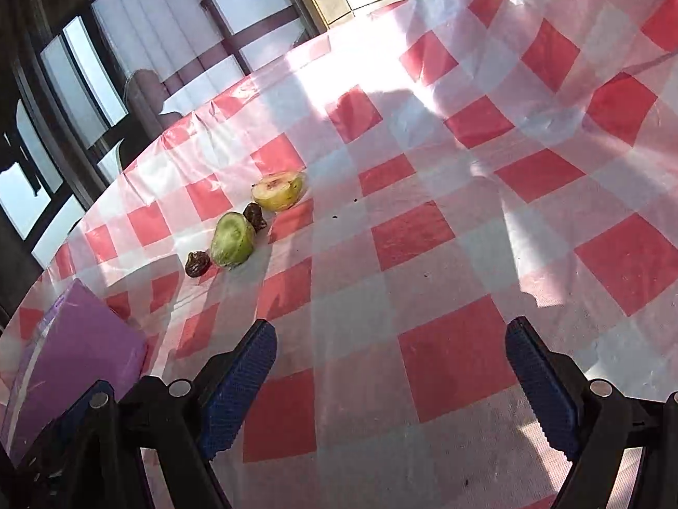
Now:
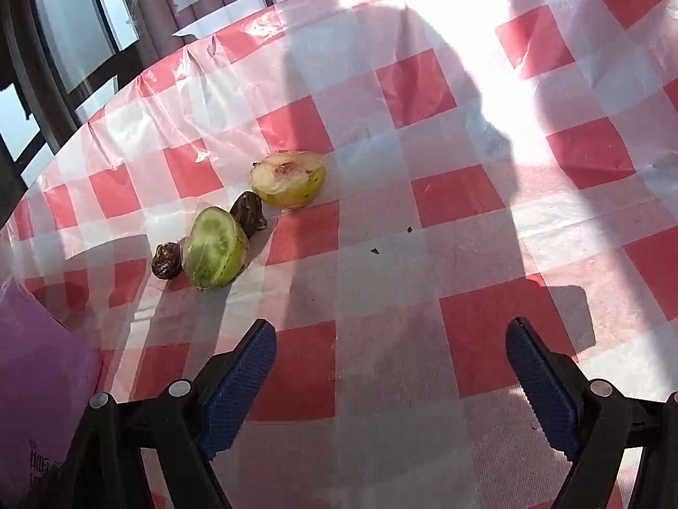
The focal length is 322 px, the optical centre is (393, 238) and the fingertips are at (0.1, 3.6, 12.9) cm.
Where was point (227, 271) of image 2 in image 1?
[242, 249]
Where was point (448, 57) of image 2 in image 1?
[370, 88]
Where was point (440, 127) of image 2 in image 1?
[374, 136]
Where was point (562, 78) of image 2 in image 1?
[451, 78]
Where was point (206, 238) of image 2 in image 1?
[226, 233]
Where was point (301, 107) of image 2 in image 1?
[279, 141]
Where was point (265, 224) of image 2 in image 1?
[265, 224]
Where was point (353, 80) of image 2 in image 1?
[310, 116]
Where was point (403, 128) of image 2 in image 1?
[350, 143]
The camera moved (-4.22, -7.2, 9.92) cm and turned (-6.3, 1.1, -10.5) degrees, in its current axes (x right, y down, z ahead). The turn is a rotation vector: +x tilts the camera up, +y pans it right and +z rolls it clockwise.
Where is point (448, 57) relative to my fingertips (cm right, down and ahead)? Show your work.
Match in image 1: (370, 88)
Lens distortion: too large to triangulate
Estimated depth: about 22.9 cm
Right of the camera: about 4.5 cm
Down from the camera: about -14.6 cm
Offset = (right, down, depth) - fingertips = (4.5, -14.6, 22.9) - (0.1, 3.6, 12.9) = (4.4, -18.2, 10.0) cm
If I closed now, would that point be between the fingertips? no
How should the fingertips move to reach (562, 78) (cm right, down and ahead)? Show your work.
Match in image 1: (451, 78)
Lens distortion: too large to triangulate
Estimated depth: about 20.9 cm
Right of the camera: about 13.7 cm
Down from the camera: about -12.9 cm
Offset = (right, down, depth) - fingertips = (13.7, -12.9, 20.9) - (0.1, 3.6, 12.9) = (13.6, -16.5, 8.0) cm
If I closed now, would that point be between the fingertips? no
